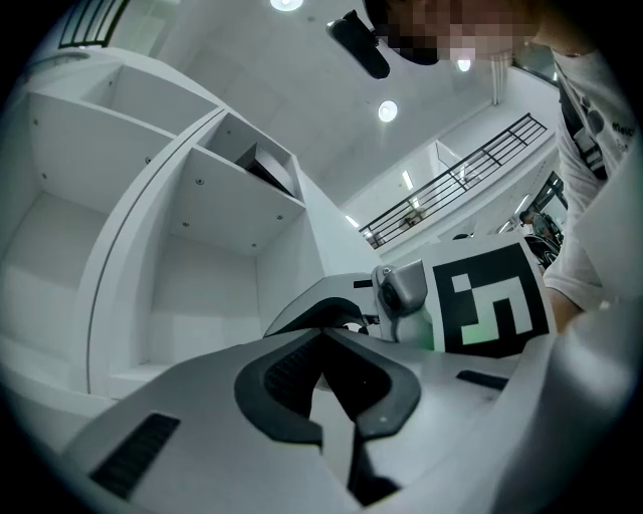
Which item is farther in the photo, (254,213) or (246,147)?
(246,147)

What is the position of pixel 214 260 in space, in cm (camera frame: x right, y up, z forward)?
(-30.7, -1.5, 37.6)

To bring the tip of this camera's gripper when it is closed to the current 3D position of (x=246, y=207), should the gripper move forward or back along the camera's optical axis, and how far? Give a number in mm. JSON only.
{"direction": "forward", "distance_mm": 207}

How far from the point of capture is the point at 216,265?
37.5 cm

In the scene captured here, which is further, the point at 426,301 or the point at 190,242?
the point at 190,242

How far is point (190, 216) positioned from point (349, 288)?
383 millimetres

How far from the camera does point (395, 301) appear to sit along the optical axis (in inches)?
3.29

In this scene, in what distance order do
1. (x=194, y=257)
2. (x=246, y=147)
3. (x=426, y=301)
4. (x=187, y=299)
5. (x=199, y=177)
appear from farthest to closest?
1. (x=246, y=147)
2. (x=194, y=257)
3. (x=187, y=299)
4. (x=199, y=177)
5. (x=426, y=301)

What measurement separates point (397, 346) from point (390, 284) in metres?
0.04

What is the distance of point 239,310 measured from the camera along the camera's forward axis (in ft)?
1.21

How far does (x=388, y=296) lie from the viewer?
8.8 centimetres

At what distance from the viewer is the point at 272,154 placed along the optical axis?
48.2cm

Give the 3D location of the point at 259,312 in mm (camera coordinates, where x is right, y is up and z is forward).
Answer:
(-186, -170, 411)

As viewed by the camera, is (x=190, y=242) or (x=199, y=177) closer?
(x=199, y=177)

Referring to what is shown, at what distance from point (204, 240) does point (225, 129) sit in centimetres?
36.7

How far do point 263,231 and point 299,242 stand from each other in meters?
0.11

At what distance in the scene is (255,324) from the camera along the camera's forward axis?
15.07 inches

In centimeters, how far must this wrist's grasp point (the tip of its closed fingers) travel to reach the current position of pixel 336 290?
2.7

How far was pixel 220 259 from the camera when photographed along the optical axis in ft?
1.29

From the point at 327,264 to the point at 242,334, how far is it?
28.6 centimetres

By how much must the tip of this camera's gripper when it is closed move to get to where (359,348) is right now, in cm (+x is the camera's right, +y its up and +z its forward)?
(1.1, 0.3, -3.7)

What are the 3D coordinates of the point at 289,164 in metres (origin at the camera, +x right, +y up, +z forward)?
(-0.126, 0.345, 0.517)

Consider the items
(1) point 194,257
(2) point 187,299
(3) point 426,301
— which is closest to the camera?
(3) point 426,301

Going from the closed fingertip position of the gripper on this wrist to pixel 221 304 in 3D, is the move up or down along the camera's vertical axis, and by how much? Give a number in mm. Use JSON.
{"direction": "down", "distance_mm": 74}

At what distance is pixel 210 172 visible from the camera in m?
0.22

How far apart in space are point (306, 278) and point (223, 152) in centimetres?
51.9

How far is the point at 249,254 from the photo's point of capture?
461mm
